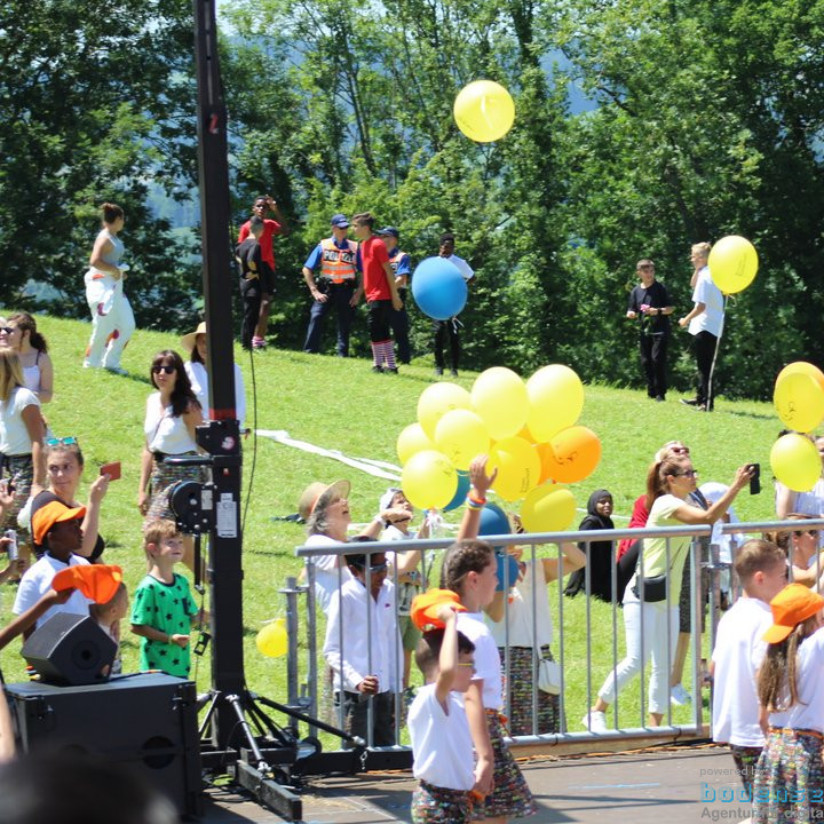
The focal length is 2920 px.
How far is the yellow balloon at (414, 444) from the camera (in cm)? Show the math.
Opposite edges: (397, 459), (432, 439)
True span ≈ 24.4 cm
Apparent span = √((432 − 397)² + (459 − 439)²) = 40 px
Depth = focal length × true span / apparent span = 2920 × 24.4 / 40 = 1781.2 cm
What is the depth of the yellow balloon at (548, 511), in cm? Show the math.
Opposite edges: (519, 509), (576, 509)
True span ≈ 34.2 cm
Apparent span = 576 − 519 = 57 px
Depth = focal length × true span / apparent span = 2920 × 34.2 / 57 = 1752.0 cm
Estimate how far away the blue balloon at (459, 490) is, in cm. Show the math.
Opposite edges: (465, 471), (449, 511)
True span ≈ 25.9 cm
Apparent span = √((465 − 449)² + (511 − 471)²) = 43 px
Depth = focal length × true span / apparent span = 2920 × 25.9 / 43 = 1758.8 cm
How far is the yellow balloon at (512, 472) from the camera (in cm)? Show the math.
Opposite edges: (514, 436), (514, 501)
True span ≈ 38.6 cm
Apparent span = 501 − 436 = 65 px
Depth = focal length × true span / apparent span = 2920 × 38.6 / 65 = 1734.0 cm
